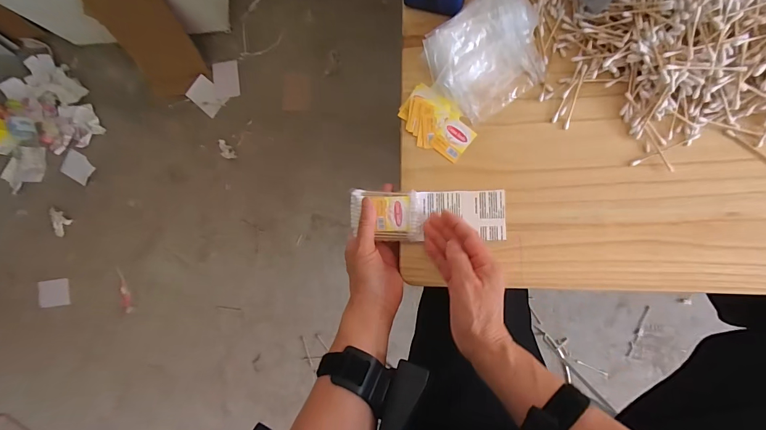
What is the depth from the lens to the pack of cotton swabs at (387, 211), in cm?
41.8
